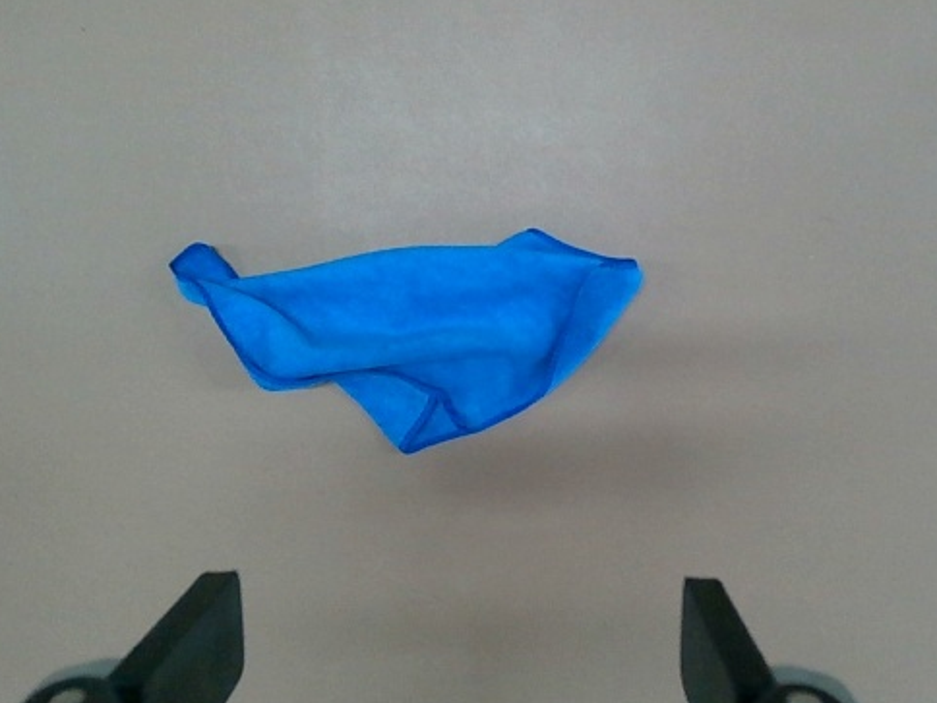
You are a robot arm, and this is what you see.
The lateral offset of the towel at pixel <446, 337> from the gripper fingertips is 38 millimetres left.
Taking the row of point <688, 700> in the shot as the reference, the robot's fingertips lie above it.
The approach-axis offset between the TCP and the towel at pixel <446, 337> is 387 millimetres.
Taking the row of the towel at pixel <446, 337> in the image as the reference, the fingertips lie below it.
